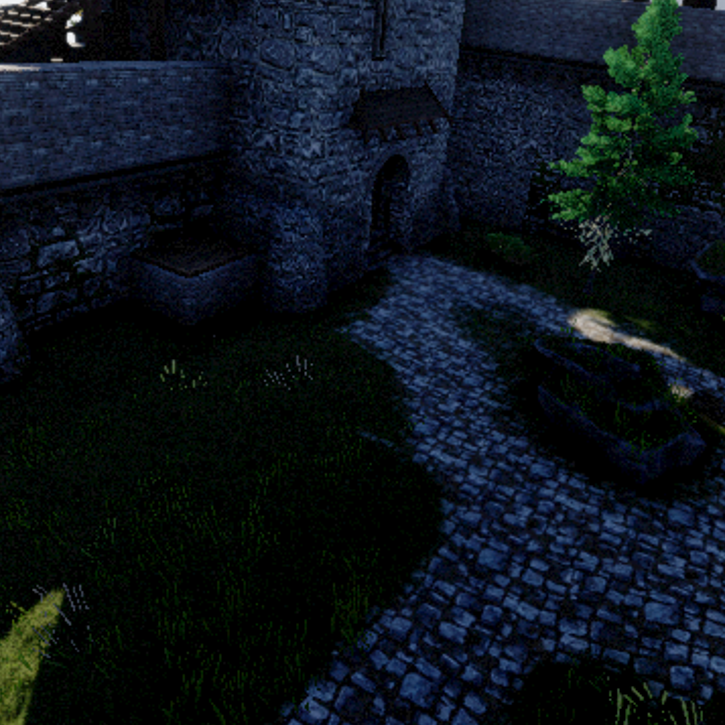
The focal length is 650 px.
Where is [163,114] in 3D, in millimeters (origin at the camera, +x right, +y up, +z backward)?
(-5426, 6912, -17824)

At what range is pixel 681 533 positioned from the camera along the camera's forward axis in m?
12.1

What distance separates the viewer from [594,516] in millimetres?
12510

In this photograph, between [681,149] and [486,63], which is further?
[486,63]

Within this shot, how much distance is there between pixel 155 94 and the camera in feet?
56.9

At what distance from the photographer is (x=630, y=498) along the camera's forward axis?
1295cm

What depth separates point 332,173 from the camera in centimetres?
2012

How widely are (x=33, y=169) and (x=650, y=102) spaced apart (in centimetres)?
1738

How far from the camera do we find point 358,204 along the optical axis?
869 inches

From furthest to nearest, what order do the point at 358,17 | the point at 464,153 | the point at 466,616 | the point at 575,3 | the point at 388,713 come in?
the point at 464,153 → the point at 575,3 → the point at 358,17 → the point at 466,616 → the point at 388,713

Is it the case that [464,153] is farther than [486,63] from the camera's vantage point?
Yes

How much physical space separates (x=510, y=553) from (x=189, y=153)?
14278 mm

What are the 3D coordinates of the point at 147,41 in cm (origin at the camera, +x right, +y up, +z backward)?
(-686, 1039, -2052)

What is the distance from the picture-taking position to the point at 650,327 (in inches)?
816

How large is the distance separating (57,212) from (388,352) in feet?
30.3

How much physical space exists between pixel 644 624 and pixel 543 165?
23.3 m

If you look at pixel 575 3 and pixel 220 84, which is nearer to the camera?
pixel 220 84

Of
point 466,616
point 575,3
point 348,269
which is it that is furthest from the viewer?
point 575,3

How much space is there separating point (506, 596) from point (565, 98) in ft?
76.7

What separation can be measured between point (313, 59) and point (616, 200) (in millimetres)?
10519

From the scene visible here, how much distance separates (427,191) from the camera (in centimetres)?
2636

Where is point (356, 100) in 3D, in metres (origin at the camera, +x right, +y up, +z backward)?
(-0.14, 8.35, -19.83)

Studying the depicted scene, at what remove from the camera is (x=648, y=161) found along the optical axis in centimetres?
1984
